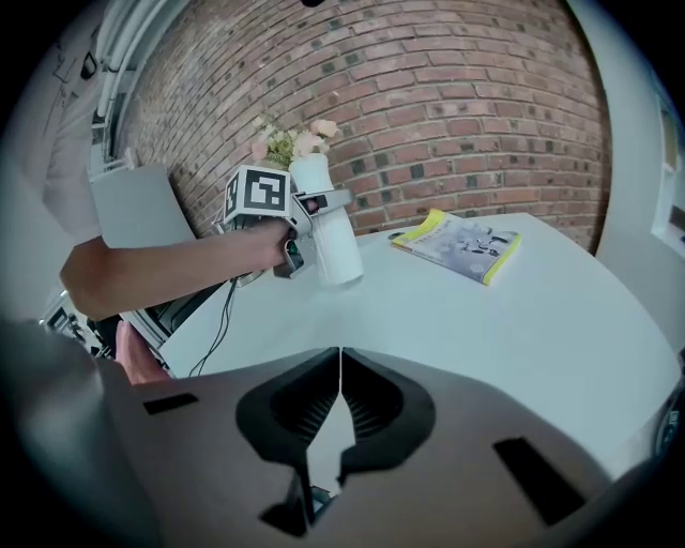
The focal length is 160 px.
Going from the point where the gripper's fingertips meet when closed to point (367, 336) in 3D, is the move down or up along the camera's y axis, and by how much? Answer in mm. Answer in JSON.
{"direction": "down", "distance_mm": 41}

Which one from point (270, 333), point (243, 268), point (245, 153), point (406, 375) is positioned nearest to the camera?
point (406, 375)

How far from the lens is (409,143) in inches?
15.19

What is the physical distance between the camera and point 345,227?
0.919 feet

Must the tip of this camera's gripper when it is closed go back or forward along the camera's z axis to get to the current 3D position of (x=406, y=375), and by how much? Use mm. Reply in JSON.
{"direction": "back", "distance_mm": 38}

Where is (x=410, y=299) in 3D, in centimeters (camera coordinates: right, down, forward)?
(11.2, 4.5, 25.3)

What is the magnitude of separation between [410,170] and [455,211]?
0.202m

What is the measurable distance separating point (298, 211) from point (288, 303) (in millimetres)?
228

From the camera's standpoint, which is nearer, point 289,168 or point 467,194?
point 289,168

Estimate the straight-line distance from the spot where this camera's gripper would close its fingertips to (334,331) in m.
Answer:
0.152

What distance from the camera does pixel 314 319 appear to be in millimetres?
290

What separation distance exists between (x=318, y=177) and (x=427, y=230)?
31.3 centimetres

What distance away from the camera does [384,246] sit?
44.2cm

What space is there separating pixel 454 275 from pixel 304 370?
11.35 inches

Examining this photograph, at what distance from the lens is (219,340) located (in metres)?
0.316

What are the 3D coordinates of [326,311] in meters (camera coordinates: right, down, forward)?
(-0.030, 0.075, 0.296)

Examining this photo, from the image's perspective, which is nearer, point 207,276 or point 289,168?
point 207,276

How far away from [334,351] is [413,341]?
139mm

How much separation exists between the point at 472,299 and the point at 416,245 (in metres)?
0.186

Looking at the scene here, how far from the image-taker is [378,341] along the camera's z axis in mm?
211

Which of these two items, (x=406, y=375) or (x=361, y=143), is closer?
(x=406, y=375)

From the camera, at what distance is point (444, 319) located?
0.198m

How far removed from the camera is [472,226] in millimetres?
336

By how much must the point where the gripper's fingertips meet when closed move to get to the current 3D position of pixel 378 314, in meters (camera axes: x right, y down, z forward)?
(0.064, 0.015, 0.145)

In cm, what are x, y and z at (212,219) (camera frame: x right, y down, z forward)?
(-71.2, -28.6, 72.1)

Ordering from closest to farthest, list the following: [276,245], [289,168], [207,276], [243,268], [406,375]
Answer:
[406,375]
[207,276]
[243,268]
[276,245]
[289,168]

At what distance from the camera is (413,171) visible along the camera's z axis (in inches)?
16.93
